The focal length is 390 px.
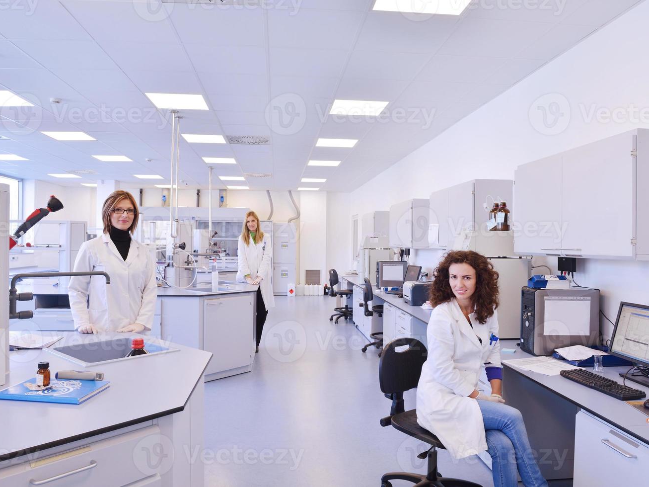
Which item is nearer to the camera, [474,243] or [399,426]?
[399,426]

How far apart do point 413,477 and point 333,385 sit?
1709mm

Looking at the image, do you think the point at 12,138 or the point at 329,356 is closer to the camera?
the point at 329,356

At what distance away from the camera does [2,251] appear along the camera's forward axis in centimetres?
142

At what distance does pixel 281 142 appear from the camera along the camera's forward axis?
5652 millimetres

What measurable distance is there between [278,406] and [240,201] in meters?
8.17

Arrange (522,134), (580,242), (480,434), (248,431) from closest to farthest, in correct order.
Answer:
(480,434), (580,242), (248,431), (522,134)

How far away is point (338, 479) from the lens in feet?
7.35

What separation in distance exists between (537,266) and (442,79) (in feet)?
5.90

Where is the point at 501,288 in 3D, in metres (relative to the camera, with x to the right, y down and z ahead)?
(1.23, 0.31, 2.72)

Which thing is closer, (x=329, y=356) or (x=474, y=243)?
(x=474, y=243)

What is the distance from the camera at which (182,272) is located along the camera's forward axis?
401 centimetres

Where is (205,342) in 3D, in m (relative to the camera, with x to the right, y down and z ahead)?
(-1.13, 0.94, 3.66)

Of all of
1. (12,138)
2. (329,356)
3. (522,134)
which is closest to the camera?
(522,134)

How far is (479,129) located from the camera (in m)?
4.09

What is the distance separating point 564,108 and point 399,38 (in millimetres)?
1321

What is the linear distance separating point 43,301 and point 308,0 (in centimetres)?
344

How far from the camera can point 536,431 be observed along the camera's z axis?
7.37 feet

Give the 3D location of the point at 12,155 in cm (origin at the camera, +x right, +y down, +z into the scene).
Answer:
(-538, -152, 660)

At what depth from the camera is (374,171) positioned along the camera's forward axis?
7873mm

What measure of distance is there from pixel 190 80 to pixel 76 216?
869 centimetres

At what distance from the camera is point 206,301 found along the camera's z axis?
12.0 ft

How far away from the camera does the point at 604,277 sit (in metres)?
2.43
